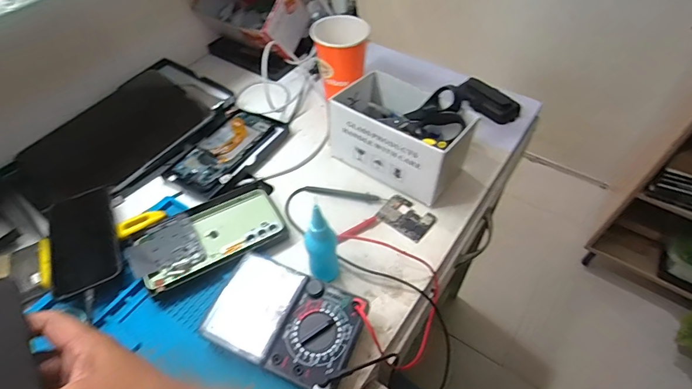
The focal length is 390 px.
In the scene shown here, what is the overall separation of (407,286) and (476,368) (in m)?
0.78

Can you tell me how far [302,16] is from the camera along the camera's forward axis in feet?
2.35

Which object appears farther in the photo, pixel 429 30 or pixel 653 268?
pixel 429 30

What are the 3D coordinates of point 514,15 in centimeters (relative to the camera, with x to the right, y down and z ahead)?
(48.3, -51.3, 112.8)

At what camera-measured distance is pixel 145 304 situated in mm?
445

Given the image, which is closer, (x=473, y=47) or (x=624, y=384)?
(x=624, y=384)

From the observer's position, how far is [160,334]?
42.3cm

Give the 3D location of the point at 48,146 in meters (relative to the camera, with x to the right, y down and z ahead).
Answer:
(-0.437, -0.071, 0.579)

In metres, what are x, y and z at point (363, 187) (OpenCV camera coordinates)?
(0.025, -0.011, 0.567)

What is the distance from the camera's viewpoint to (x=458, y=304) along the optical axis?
1211 mm

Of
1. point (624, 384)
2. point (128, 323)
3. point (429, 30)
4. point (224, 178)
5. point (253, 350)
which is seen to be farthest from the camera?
point (429, 30)

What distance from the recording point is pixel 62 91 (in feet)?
2.23

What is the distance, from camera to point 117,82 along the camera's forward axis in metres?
0.71

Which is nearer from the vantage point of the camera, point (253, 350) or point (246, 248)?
point (253, 350)

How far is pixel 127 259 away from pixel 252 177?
0.627 feet

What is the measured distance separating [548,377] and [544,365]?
0.03m

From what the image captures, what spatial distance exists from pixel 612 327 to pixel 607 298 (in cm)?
9.3

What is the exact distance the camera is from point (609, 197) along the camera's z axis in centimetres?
145.3

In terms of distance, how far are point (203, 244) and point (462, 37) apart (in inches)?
49.47

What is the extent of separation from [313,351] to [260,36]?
20.13 inches

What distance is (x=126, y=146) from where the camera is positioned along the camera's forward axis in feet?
1.93

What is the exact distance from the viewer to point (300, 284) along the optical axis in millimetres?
415

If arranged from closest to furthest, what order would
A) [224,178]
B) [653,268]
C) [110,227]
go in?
[110,227]
[224,178]
[653,268]
